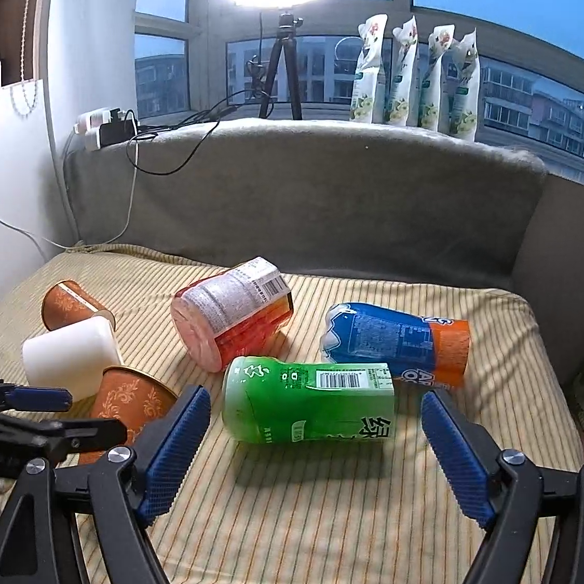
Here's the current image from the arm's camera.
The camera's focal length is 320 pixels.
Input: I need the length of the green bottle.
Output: 11.1 cm
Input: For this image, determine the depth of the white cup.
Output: 21.4 cm
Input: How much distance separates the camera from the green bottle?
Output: 19.8 cm
